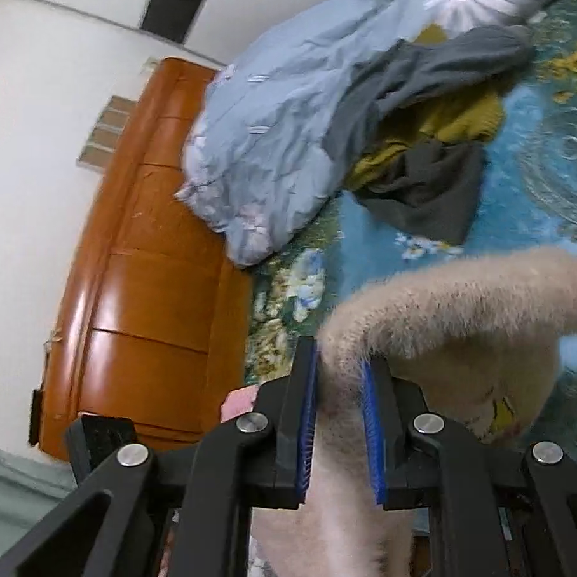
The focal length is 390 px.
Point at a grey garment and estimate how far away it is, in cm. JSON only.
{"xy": [427, 194], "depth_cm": 65.2}
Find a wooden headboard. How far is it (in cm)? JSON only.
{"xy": [148, 342], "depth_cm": 105.5}
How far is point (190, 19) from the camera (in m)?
1.768
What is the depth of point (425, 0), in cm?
77.3
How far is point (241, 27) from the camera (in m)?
1.827
